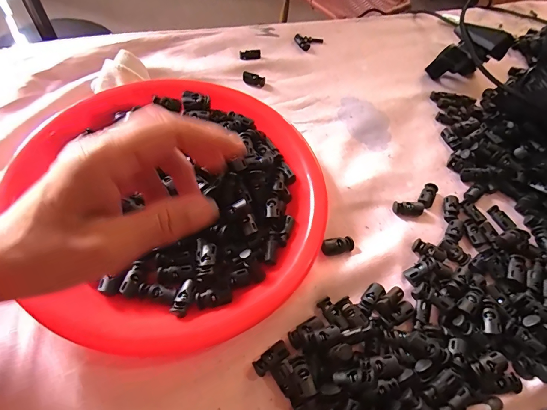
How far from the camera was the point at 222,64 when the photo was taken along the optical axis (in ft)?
1.400

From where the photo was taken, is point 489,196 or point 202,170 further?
point 489,196

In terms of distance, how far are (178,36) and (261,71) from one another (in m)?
0.125

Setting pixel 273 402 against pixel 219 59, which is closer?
pixel 273 402

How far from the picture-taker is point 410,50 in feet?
1.605

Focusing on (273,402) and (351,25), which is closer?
(273,402)

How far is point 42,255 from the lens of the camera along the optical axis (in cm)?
15.7

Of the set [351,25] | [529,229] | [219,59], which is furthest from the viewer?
[351,25]

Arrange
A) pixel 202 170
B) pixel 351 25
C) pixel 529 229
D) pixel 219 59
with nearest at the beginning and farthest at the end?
1. pixel 202 170
2. pixel 529 229
3. pixel 219 59
4. pixel 351 25

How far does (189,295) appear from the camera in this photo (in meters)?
0.251

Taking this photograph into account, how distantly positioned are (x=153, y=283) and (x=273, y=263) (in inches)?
3.73

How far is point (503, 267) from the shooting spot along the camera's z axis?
28.4cm

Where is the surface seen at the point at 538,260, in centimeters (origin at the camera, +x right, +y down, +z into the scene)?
(23.5, 4.9, 29.8)

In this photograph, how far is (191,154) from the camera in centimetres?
20.8

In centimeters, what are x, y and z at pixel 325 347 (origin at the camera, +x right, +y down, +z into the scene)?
(3.7, 10.1, 23.9)

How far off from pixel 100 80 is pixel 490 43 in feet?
1.552

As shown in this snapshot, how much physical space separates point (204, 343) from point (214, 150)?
0.128 m

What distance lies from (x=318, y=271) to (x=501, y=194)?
0.223 m

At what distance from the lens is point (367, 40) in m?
0.484

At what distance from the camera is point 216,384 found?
23.1 cm

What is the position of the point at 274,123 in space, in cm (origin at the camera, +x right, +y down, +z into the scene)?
(0.1, -8.3, 34.1)

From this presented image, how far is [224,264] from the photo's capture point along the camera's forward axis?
10.55 inches
